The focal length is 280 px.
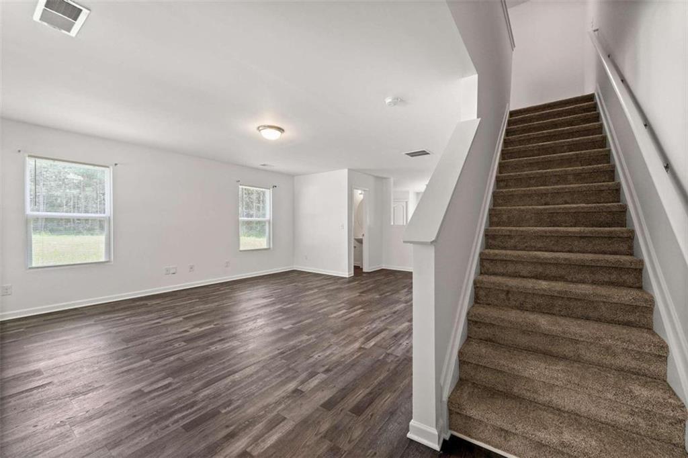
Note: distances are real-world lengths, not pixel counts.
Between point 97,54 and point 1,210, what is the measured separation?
109 inches

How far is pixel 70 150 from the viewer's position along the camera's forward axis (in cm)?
384

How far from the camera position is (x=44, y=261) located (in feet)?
11.9

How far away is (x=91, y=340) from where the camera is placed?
9.22 ft

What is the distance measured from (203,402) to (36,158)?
163 inches

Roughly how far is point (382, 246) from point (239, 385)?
5.84 meters

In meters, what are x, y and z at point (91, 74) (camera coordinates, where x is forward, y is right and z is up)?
(2.34, -2.15, 1.32)

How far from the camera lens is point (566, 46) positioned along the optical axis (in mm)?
4684

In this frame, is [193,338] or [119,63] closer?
[119,63]

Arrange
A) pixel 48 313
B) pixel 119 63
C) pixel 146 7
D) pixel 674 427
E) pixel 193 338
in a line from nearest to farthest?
pixel 674 427 < pixel 146 7 < pixel 119 63 < pixel 193 338 < pixel 48 313

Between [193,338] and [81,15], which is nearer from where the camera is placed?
[81,15]

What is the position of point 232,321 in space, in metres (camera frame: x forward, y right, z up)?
(3.34, -1.35, -1.12)

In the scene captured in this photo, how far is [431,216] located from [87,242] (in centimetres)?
487

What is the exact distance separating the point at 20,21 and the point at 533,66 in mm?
6601

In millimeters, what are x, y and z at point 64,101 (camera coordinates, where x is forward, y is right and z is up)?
(2861, -2911, 1332)

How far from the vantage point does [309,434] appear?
5.04ft

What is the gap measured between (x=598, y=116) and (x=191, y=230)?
613 centimetres

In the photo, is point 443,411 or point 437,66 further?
point 437,66

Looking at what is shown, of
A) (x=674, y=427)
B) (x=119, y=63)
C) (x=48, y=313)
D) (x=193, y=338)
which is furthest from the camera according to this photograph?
(x=48, y=313)

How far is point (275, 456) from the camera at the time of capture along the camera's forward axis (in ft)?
4.52

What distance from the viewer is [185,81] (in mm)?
2467

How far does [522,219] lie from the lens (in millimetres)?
2336

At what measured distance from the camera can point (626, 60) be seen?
219 centimetres
